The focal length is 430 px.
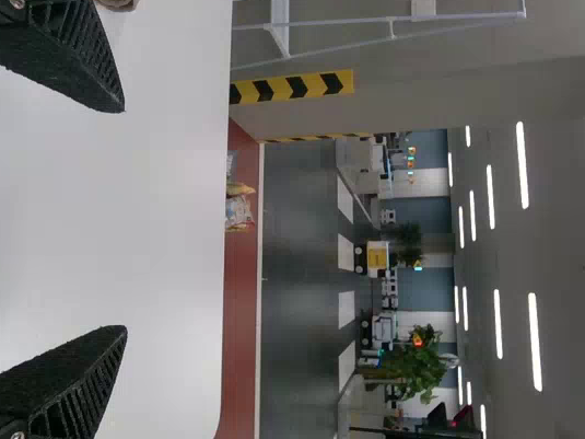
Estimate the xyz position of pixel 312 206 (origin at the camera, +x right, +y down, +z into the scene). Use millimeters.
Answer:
(229, -154, 5032)

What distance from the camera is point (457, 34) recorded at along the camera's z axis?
2.089 meters

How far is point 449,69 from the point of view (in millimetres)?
2081

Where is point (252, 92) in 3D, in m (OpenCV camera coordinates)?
(-0.224, -0.705, 2.382)

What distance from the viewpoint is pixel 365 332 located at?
9.461m

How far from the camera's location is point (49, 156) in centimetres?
30.2

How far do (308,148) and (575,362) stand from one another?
11.893 feet

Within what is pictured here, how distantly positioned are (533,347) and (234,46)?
545.6 centimetres

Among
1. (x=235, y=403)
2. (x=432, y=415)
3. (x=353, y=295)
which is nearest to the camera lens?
(x=235, y=403)

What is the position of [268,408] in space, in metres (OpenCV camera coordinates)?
(-0.183, 1.444, 3.275)

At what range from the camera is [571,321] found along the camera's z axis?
4490mm

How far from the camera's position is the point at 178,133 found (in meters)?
0.475

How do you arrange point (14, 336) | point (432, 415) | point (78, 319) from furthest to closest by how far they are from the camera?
point (432, 415)
point (78, 319)
point (14, 336)

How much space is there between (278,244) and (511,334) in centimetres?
522.1

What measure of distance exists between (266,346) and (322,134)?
64.33 inches

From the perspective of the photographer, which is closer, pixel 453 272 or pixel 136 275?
pixel 136 275

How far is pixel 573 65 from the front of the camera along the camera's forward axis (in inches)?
78.85

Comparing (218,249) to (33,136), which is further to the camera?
(218,249)

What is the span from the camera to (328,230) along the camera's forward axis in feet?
19.697

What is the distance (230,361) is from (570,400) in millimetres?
4059

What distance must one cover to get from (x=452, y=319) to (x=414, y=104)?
383.57 inches

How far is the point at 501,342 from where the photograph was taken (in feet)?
24.877

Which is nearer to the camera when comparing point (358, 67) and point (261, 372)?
point (358, 67)
